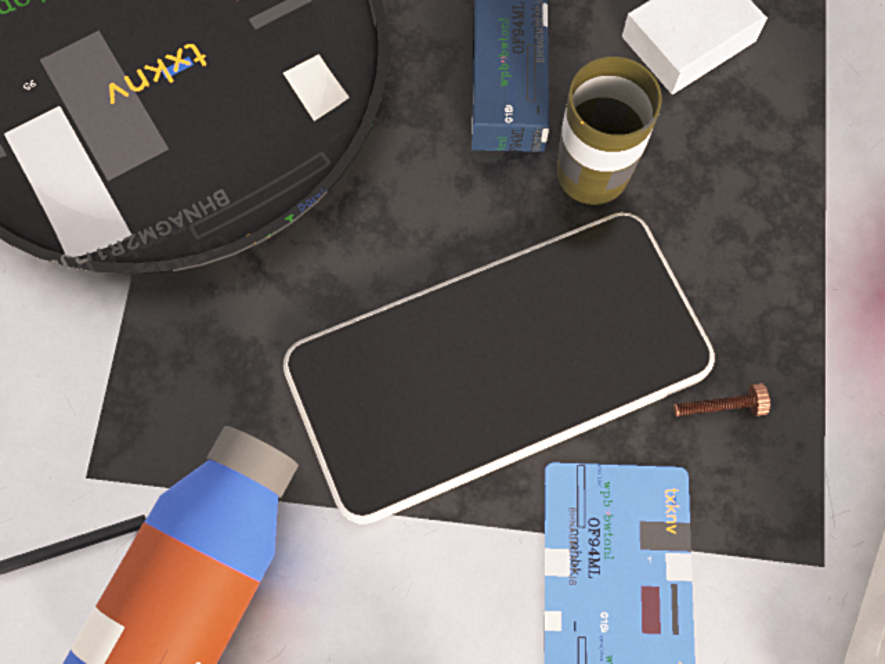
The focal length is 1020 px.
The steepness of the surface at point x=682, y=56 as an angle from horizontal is 0°.
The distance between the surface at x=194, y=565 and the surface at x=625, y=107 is 0.235 metres.
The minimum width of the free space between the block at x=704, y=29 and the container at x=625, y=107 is 0.035 metres.
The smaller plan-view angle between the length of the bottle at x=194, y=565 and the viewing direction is 26°.
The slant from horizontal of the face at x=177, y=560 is 0°.
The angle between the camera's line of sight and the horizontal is 72°.
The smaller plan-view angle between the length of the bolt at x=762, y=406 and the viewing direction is 83°.
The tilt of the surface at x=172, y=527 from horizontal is 20°.
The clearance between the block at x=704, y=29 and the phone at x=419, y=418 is 0.062 metres.
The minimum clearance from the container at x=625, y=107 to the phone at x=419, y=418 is 0.008 metres.
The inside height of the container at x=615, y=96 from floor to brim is 0.057 metres.
